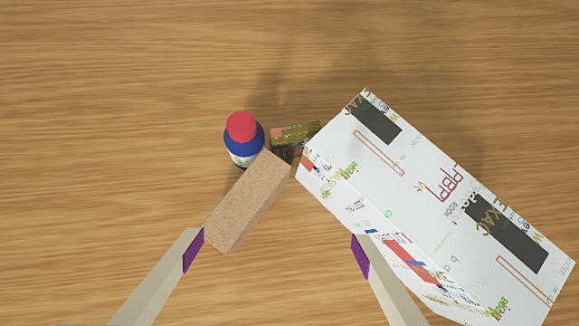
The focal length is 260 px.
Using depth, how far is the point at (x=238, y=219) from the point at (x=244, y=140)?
Approximately 8.0 cm
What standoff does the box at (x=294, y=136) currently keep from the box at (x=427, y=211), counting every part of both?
Approximately 0.7 cm
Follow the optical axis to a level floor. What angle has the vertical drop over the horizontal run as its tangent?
Approximately 72°
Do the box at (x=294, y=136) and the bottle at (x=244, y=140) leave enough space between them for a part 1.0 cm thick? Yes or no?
No
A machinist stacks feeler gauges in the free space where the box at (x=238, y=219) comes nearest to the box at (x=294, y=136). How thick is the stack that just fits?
Approximately 0.9 cm
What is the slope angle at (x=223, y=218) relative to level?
Approximately 0°
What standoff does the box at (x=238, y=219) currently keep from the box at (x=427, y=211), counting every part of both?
Approximately 1.1 cm
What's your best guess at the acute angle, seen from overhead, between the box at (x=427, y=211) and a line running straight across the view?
Approximately 45°
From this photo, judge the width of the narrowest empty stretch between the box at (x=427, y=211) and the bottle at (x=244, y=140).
Approximately 4.7 cm
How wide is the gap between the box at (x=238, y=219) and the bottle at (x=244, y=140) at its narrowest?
Approximately 0.5 cm
